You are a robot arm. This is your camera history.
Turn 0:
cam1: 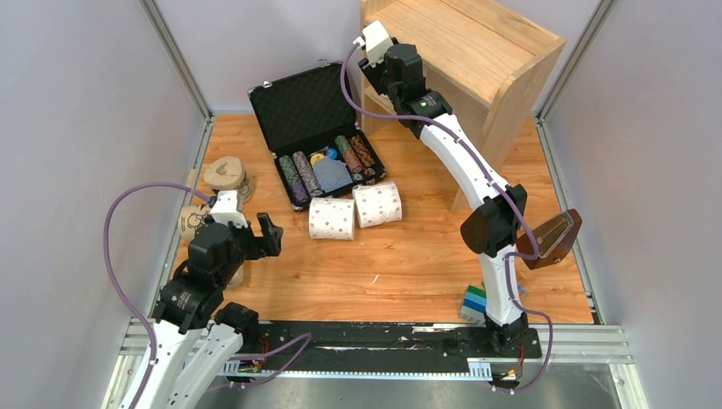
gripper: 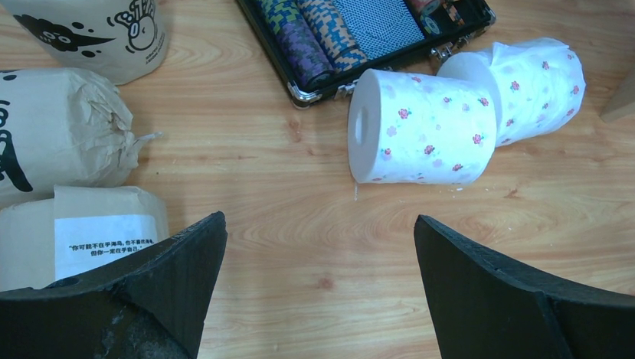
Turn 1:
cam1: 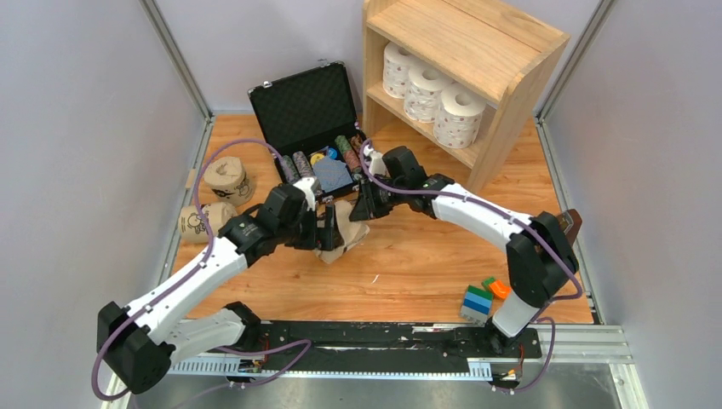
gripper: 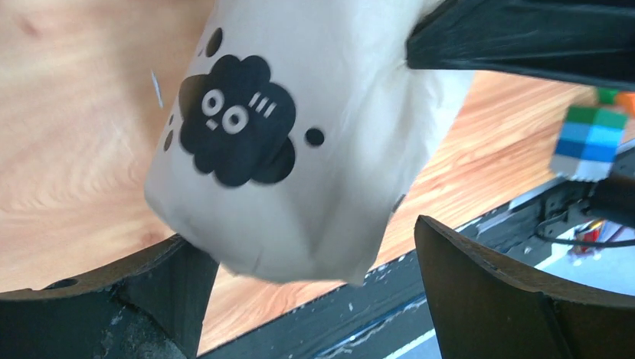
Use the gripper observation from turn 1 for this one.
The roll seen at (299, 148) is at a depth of 10.7 cm.
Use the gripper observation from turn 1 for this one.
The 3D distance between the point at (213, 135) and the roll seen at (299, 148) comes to 2.8 cm.
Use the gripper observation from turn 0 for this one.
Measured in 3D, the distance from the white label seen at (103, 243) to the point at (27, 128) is 9.5 cm.
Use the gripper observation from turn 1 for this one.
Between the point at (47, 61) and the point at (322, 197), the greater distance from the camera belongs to the point at (47, 61).
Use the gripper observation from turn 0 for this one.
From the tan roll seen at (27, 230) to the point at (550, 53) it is 47.2 cm.
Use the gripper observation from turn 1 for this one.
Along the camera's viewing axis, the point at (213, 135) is 10.6 cm out.
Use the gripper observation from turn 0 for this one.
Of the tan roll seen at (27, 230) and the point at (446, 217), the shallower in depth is the tan roll seen at (27, 230).
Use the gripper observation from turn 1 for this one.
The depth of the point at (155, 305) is 8.5 cm.
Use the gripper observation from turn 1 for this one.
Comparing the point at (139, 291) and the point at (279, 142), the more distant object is the point at (279, 142).
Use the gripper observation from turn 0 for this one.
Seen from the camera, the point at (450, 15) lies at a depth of 42.1 cm.
